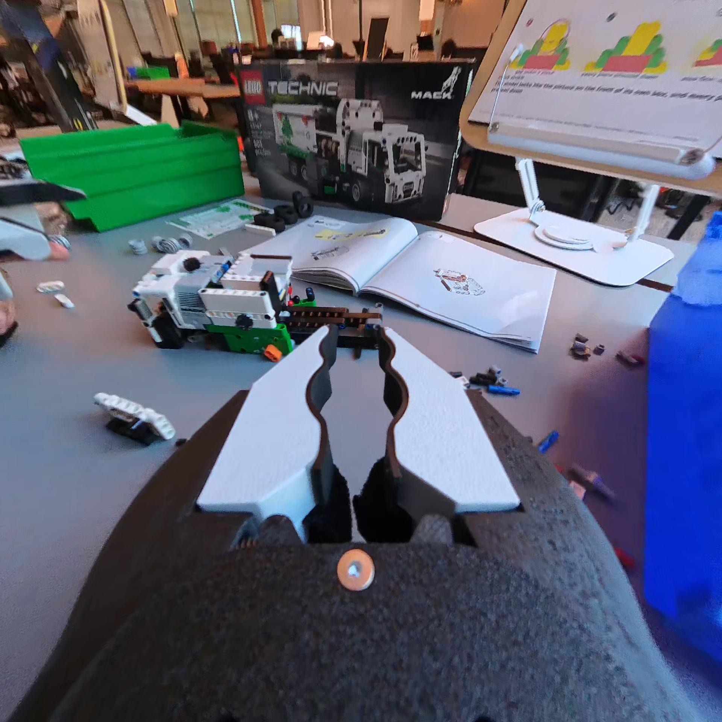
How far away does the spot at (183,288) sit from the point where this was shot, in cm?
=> 24.2 cm
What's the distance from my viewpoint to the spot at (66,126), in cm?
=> 109.7 cm
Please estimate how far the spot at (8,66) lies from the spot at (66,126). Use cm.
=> 180.8 cm
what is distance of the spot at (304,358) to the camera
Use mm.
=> 110 mm
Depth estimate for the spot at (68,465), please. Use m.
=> 0.201 m
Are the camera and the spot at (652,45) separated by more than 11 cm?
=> yes
